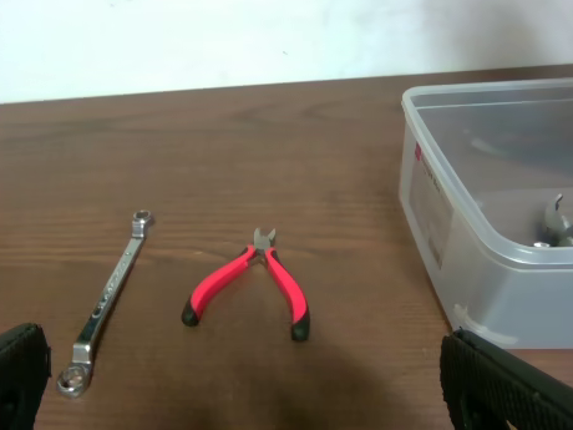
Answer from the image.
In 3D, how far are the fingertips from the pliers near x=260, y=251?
About 230 mm.

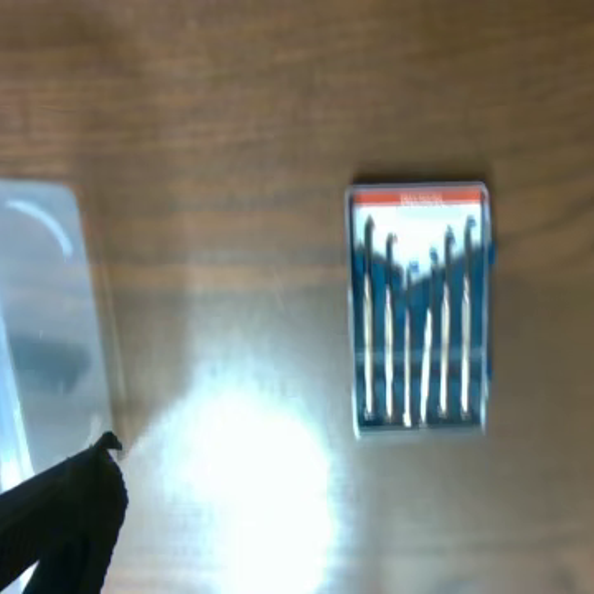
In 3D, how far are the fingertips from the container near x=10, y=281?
About 267 mm.

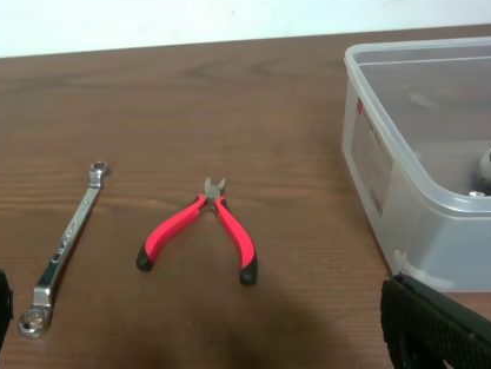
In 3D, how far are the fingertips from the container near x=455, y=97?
About 354 mm.

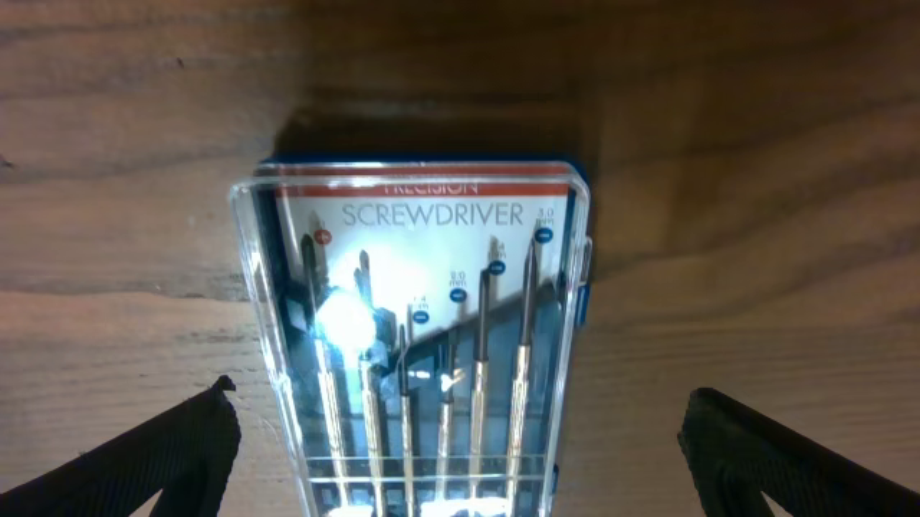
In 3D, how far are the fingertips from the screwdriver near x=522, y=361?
About 32 mm.

